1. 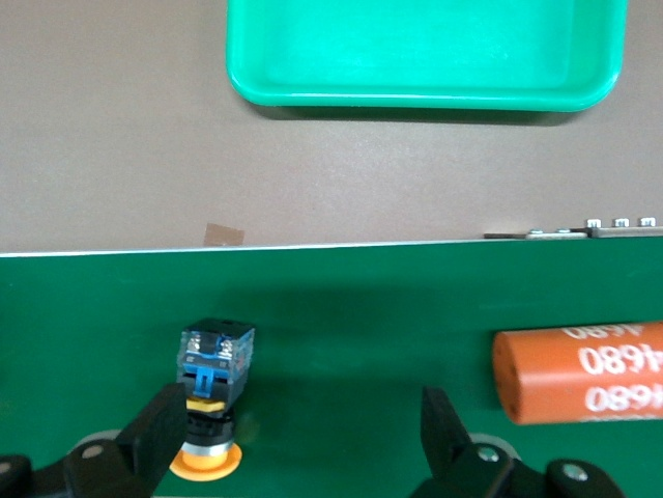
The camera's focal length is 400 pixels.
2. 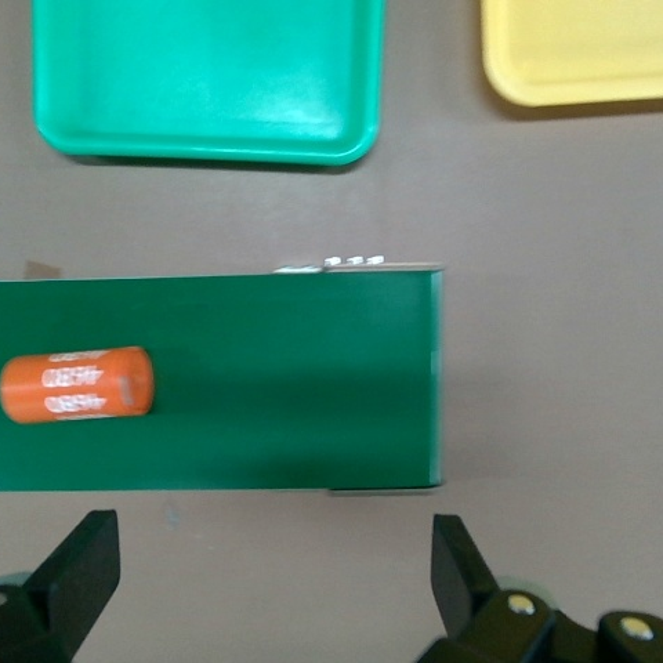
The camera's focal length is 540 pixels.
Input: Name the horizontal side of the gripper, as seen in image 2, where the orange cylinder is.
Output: Left.
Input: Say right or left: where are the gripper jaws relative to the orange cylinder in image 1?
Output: Left.
